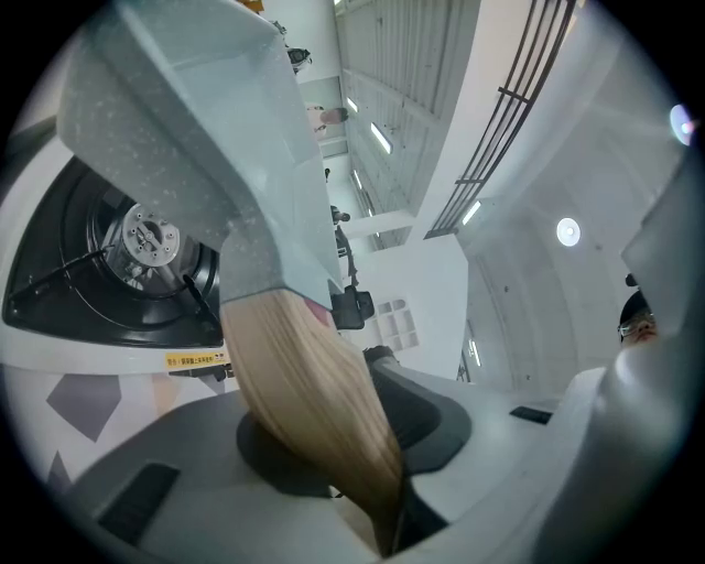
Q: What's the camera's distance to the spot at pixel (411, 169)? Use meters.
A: about 2.610 m
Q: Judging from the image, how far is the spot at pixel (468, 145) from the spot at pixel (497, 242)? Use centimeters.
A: about 406.6 cm
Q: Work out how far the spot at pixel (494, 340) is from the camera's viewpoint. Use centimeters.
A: about 482.3 cm
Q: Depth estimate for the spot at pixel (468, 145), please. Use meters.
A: about 1.384 m
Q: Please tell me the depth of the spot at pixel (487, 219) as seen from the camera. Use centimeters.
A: about 409.2 cm
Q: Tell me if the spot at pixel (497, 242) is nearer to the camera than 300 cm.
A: nope
